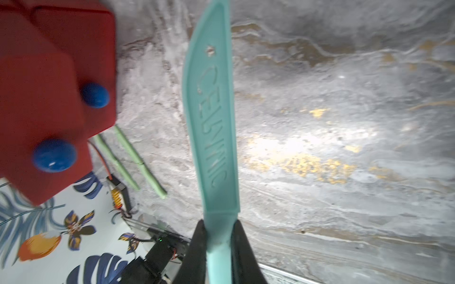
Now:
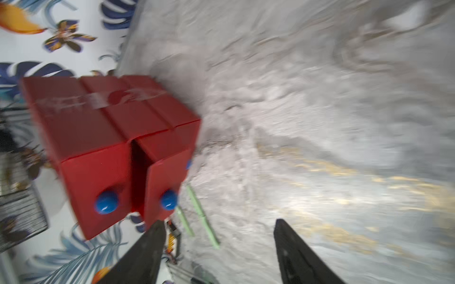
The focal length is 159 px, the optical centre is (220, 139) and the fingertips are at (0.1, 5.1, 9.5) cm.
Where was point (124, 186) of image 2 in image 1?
out of view
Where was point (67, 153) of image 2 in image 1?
out of view
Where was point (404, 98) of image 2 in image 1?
out of view
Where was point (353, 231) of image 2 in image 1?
[323, 156]
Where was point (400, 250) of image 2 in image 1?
[383, 172]
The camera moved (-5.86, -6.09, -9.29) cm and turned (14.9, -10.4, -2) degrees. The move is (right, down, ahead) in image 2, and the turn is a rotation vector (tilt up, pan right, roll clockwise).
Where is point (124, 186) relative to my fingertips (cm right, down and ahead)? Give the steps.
In image 1: out of view, so can't triangulate
Depth ≈ 26.4 cm
Right of the camera ≈ -15.9 cm
Down from the camera ≈ 7.3 cm
From the fingertips = (right, down, depth) - fingertips = (-15.9, 7.3, 26.4) - (0.1, 5.1, 9.5) = (-16.0, 2.2, 16.9) cm
Between the fingers? no
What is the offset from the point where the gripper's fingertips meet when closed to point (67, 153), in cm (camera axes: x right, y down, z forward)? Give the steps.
In image 1: out of view, so can't triangulate
Depth ≈ 18.5 cm
Right of the camera = (x - centre x) * depth / focal length = (67 - 220) * 18.5 / 159 = -17.8 cm
Down from the camera = (y - centre y) * depth / focal length = (153 - 139) * 18.5 / 159 = 1.6 cm
From the fingertips = (right, down, depth) - fingertips = (-17.8, 1.6, 18.5) - (0.1, 5.1, 9.5) = (-17.9, -3.5, 9.0) cm
Between the fingers? no
